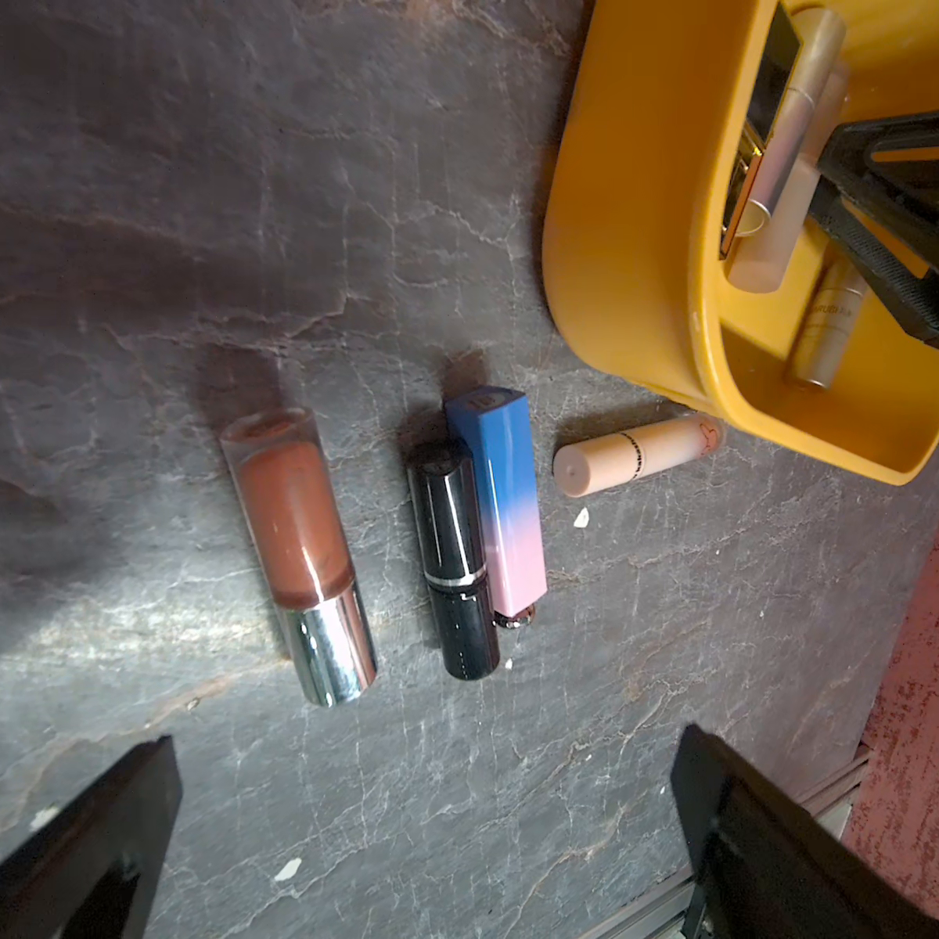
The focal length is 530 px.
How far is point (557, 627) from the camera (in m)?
0.228
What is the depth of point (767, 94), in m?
0.178
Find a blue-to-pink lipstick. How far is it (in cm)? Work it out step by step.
Position in the image: (497, 495)
Endpoints: (482, 386), (532, 604)
Size in pixels = √((532 − 482)² + (604 − 386)²) = 224 px
Real size ≈ 7.2 cm
Distance from the camera = focal length × real size ÷ size in pixels = 530 × 7.2 ÷ 224 = 17.0 cm
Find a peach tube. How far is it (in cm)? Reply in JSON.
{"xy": [632, 451], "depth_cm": 20.0}
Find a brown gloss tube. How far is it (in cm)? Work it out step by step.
Position in the image: (300, 545)
Endpoints: (261, 569), (348, 544)
Size in pixels = √((348 − 261)² + (569 − 544)²) = 91 px
Real size ≈ 2.2 cm
Distance from the camera = focal length × real size ÷ size in pixels = 530 × 2.2 ÷ 91 = 12.8 cm
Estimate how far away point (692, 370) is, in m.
0.134
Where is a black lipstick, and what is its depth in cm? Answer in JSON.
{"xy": [454, 560], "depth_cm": 16.0}
